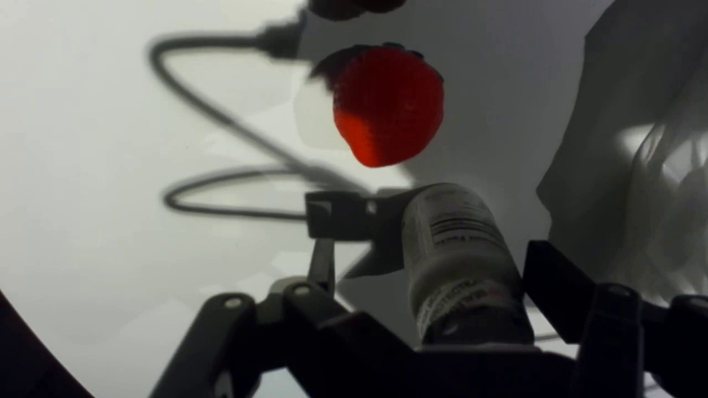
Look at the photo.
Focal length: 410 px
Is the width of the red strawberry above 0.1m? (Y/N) N
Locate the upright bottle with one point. x=459, y=237
